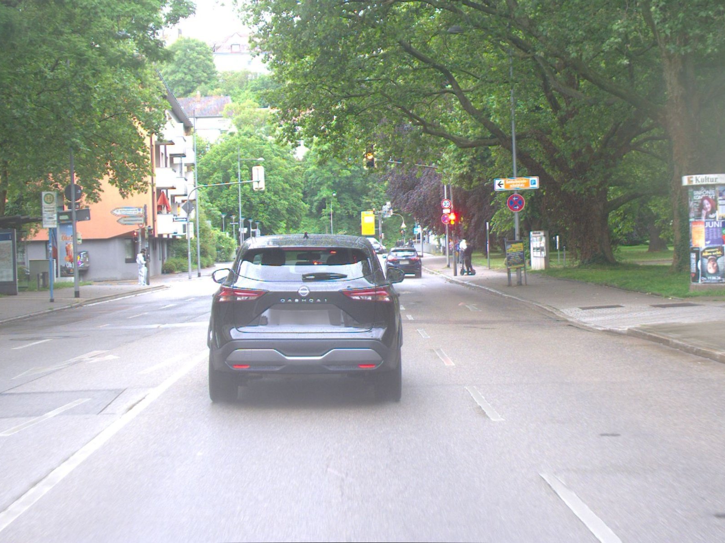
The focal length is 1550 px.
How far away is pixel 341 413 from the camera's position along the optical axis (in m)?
14.0

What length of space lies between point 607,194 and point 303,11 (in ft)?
57.1

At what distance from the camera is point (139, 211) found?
74.5 m

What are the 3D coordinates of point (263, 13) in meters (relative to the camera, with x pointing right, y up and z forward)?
(-3.84, 9.93, 60.01)

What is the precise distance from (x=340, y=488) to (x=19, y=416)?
5.18 metres

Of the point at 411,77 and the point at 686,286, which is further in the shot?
the point at 411,77

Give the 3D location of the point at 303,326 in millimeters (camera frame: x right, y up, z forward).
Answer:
(-514, -475, 13638)

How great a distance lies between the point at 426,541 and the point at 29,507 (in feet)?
7.90

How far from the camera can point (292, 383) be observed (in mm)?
13751

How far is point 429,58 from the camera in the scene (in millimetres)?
62667

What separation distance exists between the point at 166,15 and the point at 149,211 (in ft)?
137

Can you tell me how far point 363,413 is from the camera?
45.8ft

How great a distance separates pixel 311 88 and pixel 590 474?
53.5 meters

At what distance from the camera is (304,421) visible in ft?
44.5

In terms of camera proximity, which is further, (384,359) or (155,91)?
(155,91)

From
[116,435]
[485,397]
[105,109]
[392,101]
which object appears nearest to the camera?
[116,435]

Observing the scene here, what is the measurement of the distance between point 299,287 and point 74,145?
3920 cm

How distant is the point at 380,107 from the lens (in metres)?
64.5

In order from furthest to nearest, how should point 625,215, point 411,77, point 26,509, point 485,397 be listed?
1. point 625,215
2. point 411,77
3. point 485,397
4. point 26,509

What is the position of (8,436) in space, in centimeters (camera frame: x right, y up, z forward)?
(-284, -132, 1242)

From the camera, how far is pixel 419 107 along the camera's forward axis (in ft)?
211

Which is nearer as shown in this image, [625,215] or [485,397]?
[485,397]

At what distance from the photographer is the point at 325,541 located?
26.4ft
